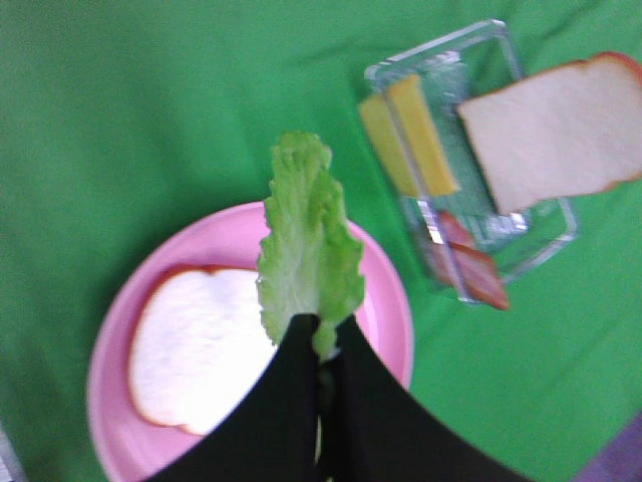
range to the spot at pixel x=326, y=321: 4.3 inches
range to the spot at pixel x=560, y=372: 18.4 inches
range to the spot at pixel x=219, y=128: 13.6 inches
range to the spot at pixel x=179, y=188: 13.0 inches
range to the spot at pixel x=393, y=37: 16.4 inches
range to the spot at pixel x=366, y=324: 14.6 inches
